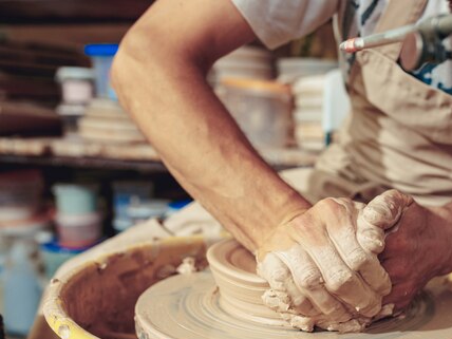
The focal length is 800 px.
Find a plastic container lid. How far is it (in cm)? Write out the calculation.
Position in the image: (256, 86)
Edge pixels: (221, 80), (288, 89)
Span in the image = √((288 − 221)² + (89 − 80)²) = 68 px
Actual span ≈ 13.0 cm
Distance = focal length × actual span ÷ span in the image = 800 × 13.0 ÷ 68 = 152.9 cm
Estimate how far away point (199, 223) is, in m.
0.98
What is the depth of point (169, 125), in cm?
74.8
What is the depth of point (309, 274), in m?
0.63
